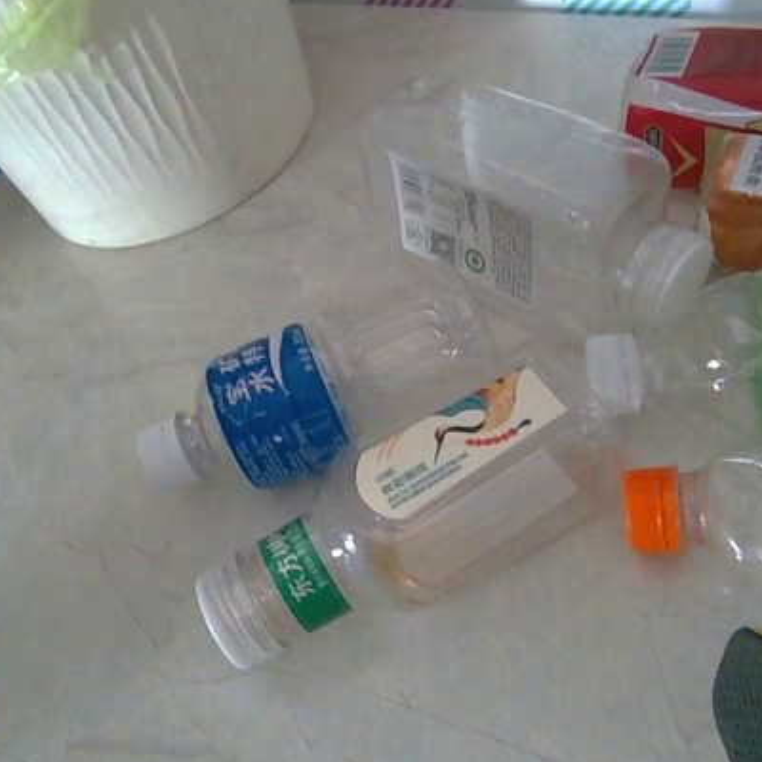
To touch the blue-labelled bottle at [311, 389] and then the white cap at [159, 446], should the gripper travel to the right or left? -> left
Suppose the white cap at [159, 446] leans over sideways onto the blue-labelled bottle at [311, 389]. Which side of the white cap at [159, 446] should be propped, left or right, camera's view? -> right
